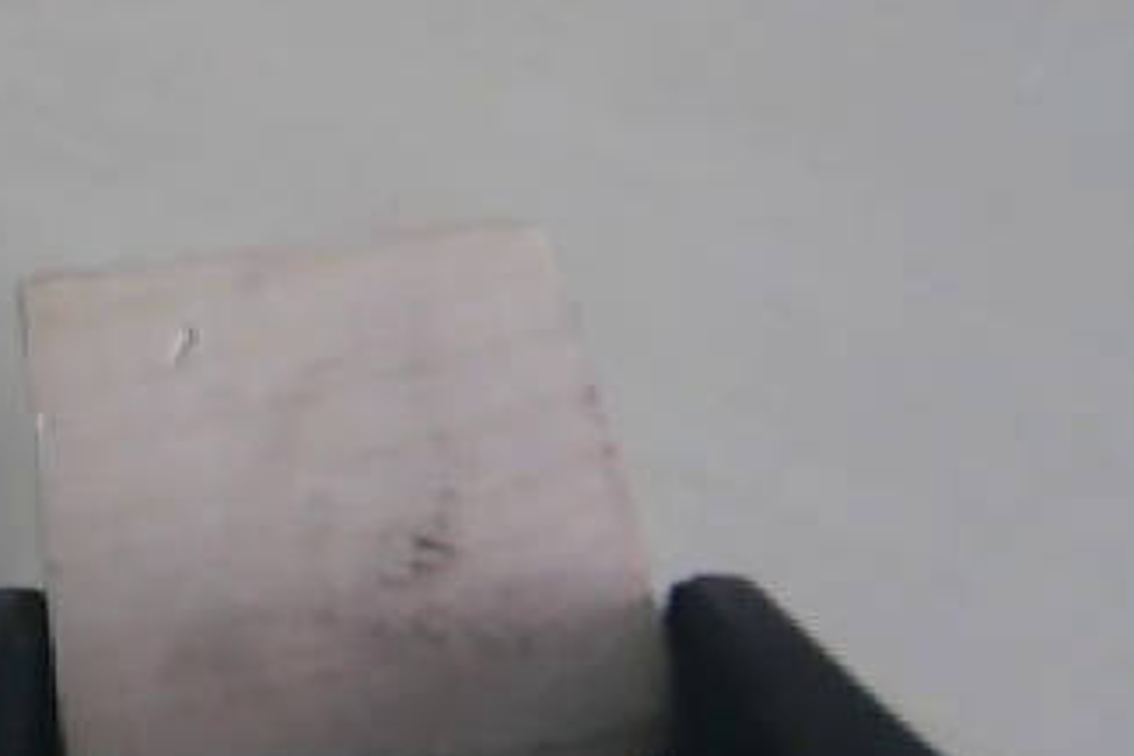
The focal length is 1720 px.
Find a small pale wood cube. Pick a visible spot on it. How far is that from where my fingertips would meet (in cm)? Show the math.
Where the fingertips would meet: at (360, 721), depth ≈ 12.0 cm
Small pale wood cube: at (355, 607), depth ≈ 11.2 cm
Ahead = object depth - fingertip depth = 11.2 - 12.0 = -0.8 cm
Right of the fingertips ≈ 0.0 cm
Down from the fingertips ≈ -1.0 cm
Total distance = sqrt(ahead^2 + right^2 + down^2) = sqrt((-0.8)^2 + 0.0^2 + (-1.0)^2) = 1.3 cm
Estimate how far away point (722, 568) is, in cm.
19.5
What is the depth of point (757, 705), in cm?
9.7
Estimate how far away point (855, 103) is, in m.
0.22
